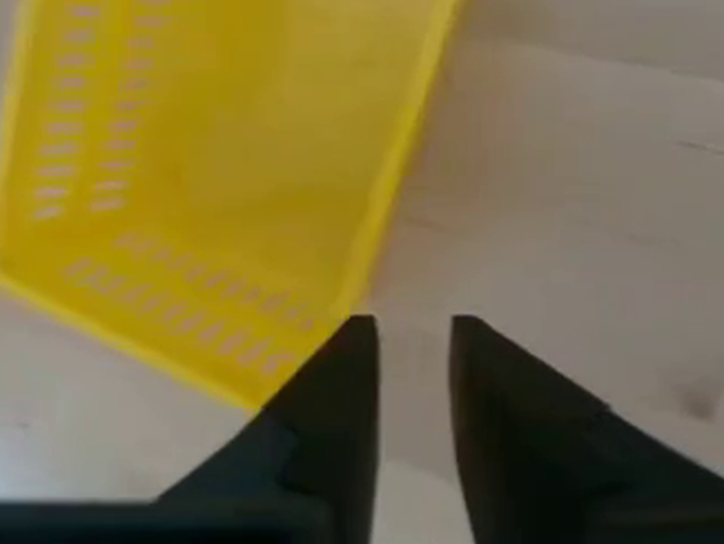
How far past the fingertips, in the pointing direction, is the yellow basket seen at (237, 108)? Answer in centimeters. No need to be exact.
About 14cm along the axis.
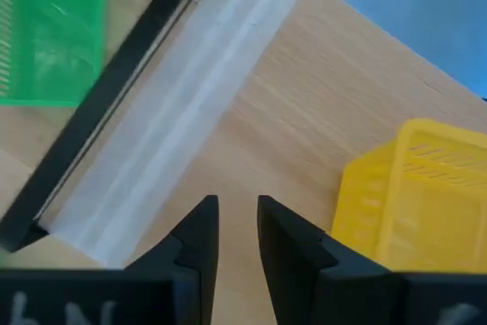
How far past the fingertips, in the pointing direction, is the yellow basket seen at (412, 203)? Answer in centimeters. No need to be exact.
About 5cm along the axis.
